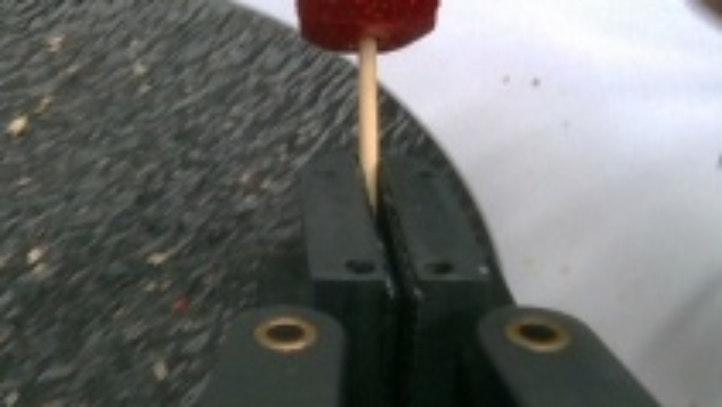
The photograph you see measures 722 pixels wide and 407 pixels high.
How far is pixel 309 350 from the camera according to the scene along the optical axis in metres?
0.070

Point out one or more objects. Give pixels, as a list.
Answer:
- skewer [364, 114]

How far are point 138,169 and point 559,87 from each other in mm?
200

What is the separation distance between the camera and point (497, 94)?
0.313 metres

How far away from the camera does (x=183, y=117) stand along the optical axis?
0.222 meters

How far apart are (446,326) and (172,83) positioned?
17.3 centimetres

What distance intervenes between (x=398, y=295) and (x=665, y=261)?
21.2 centimetres

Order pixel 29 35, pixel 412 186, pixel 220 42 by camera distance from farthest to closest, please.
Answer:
pixel 220 42 > pixel 29 35 > pixel 412 186

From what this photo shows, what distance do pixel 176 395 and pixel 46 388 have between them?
0.028m

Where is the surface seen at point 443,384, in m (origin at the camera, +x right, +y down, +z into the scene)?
(0.008, 0.019, 0.081)

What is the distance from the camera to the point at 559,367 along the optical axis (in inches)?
2.68

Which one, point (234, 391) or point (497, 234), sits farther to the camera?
point (497, 234)

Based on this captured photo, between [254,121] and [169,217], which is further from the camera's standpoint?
[254,121]

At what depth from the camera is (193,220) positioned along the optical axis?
198 mm

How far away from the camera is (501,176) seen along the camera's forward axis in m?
0.273

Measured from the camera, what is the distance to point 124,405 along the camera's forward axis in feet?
0.512

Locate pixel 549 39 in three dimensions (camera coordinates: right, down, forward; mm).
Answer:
(89, -79, 362)

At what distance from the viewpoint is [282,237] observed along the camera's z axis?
0.671 ft
